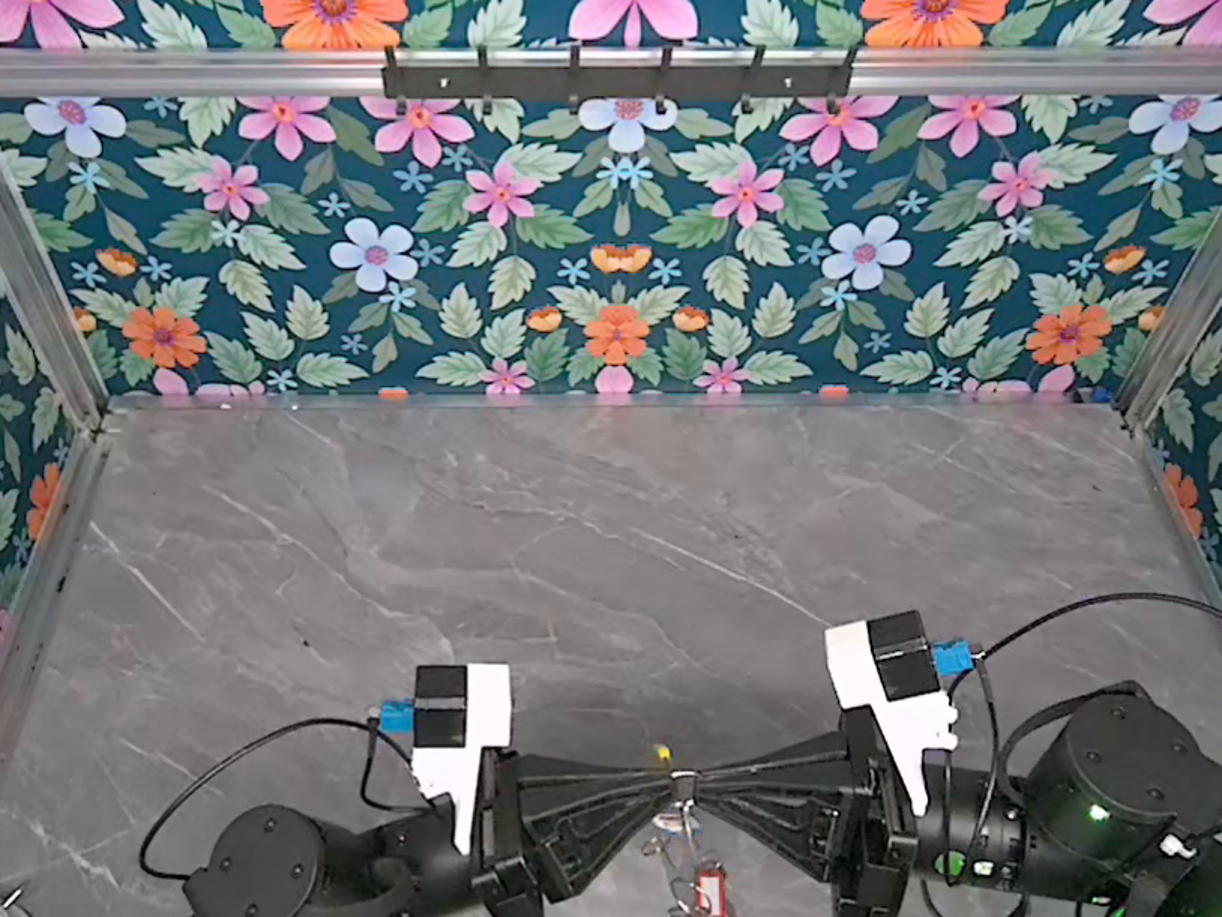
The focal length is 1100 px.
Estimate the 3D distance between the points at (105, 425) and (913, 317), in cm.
90.7
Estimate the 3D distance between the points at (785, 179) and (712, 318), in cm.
18.1
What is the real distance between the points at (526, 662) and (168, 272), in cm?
54.7
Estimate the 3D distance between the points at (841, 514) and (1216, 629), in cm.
38.6
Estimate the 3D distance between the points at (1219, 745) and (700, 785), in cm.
66.1
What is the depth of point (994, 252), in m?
1.12
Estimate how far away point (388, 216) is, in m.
1.09
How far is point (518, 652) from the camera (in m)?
1.04
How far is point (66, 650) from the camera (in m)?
1.04
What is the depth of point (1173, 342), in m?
1.17
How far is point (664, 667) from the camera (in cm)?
102.3
